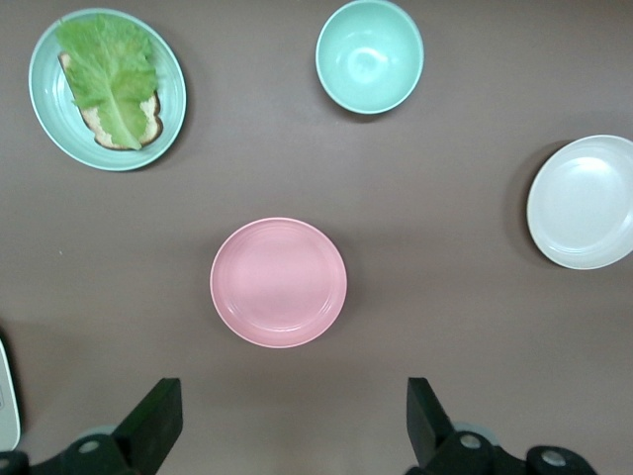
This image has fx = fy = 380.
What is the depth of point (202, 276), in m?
0.57
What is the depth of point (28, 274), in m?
0.56
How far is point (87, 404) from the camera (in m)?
0.61
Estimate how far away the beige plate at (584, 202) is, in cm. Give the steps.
True span ≈ 19.1 cm
Opposite edges: (579, 139), (579, 269)
Span in pixels = 269 − 139 = 130 px
Depth = focal length × true span / span in pixels = 380 × 19.1 / 130 = 55.8 cm
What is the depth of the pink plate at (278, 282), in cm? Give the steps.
True span ≈ 19.7 cm
Opposite edges: (210, 283), (346, 283)
Span in pixels = 346 − 210 = 136 px
Depth = focal length × true span / span in pixels = 380 × 19.7 / 136 = 55.0 cm
